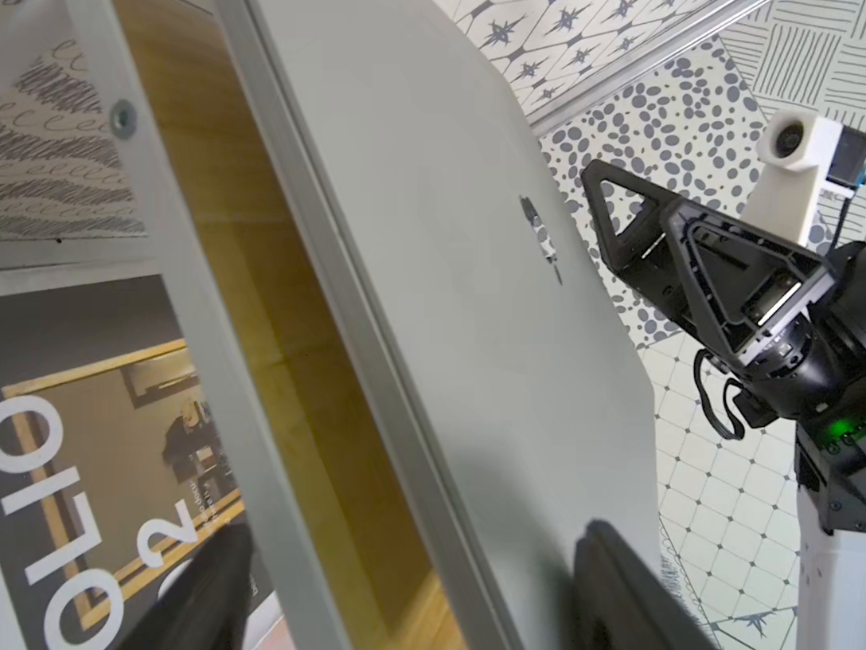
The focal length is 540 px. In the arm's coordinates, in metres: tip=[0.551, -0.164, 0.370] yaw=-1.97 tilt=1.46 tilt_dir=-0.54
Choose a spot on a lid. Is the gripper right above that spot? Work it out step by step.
Lid: pixel (444, 215)
Where the gripper would land: (415, 552)
Offset right in the picture ~ -0.017 m (as if seen from straight overhead; perspective puts the point's pixel right of the landing spot)
Offset up in the picture ~ 0.060 m
Picture right, in the arm's axes = (cos(yaw), sin(yaw)) = (cos(-1.97), sin(-1.97)) = (-0.389, -0.921)
Picture up, in the arm's axes = (-sin(yaw), cos(yaw)) = (0.921, -0.389)
Move = offset right * picture right + offset up * picture up = -0.017 * (-0.389, -0.921) + 0.060 * (0.921, -0.389) = (0.062, -0.008) m
Goal = tip + move = (0.551, -0.164) + (0.062, -0.008) = (0.613, -0.172) m
Length of the move = sqrt(0.062**2 + (-0.008)**2) = 0.063 m
Lined up (within 0.02 m)? 0.063 >= 0.02, so no
